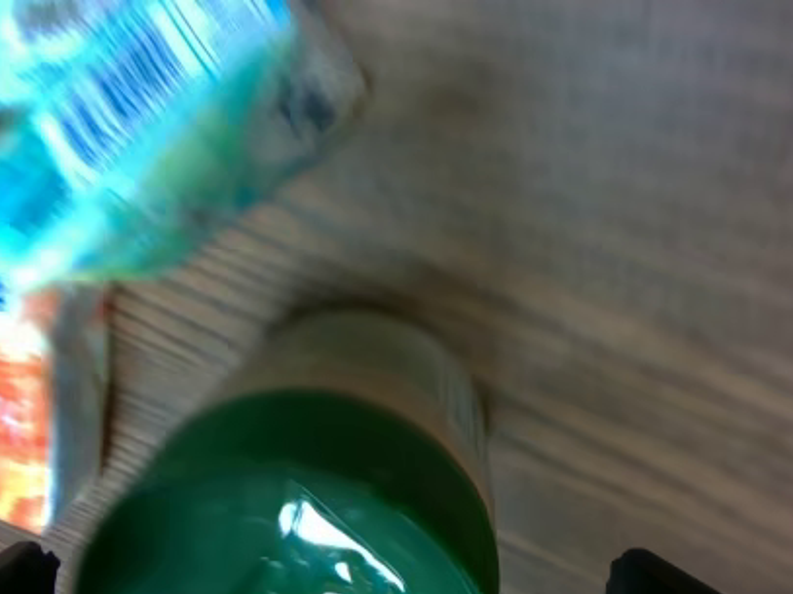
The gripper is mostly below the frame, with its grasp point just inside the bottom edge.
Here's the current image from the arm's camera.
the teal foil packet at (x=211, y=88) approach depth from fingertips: 3.7 cm
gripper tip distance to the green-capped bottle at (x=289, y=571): 1.3 cm
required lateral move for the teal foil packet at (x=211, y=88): left
